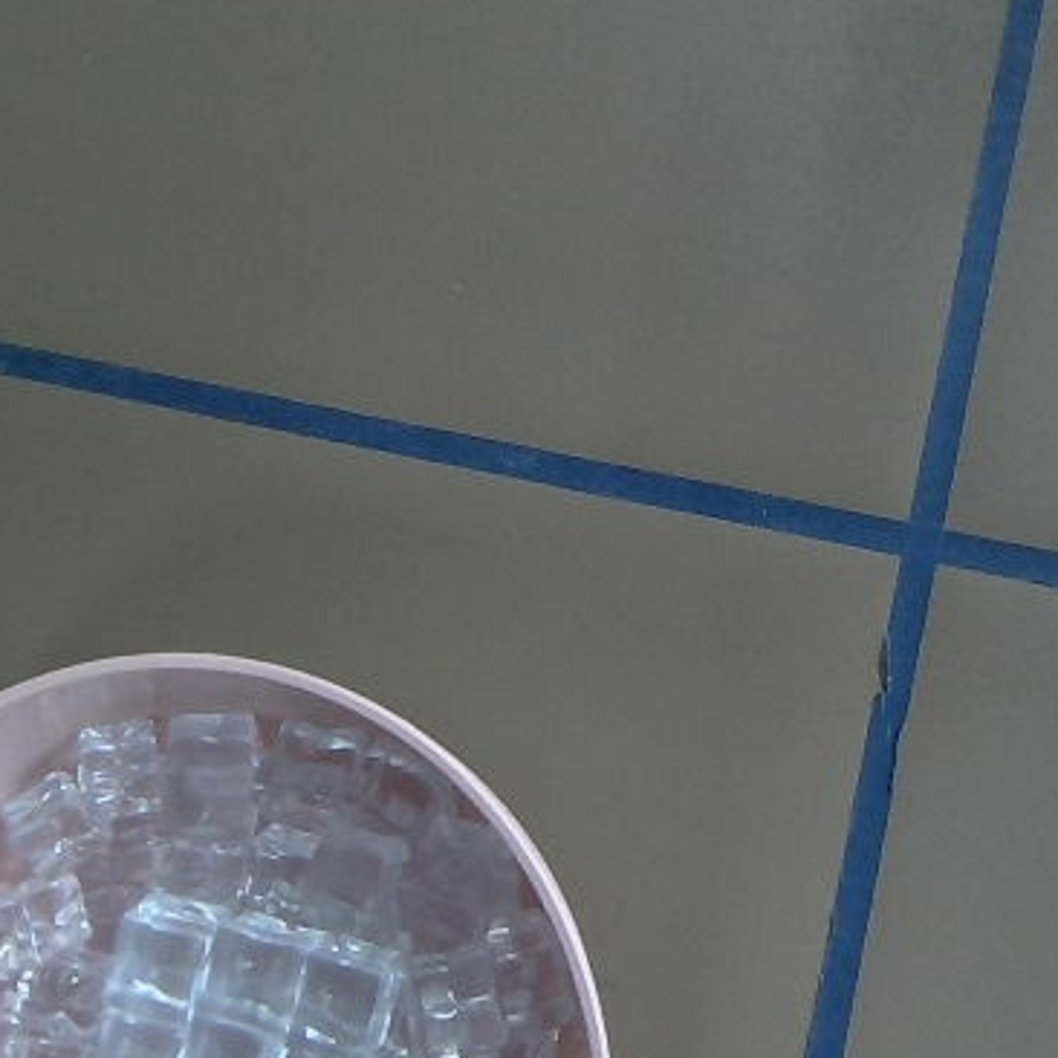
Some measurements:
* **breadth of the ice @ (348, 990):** 2.3 cm.
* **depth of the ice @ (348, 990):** 33.1 cm.
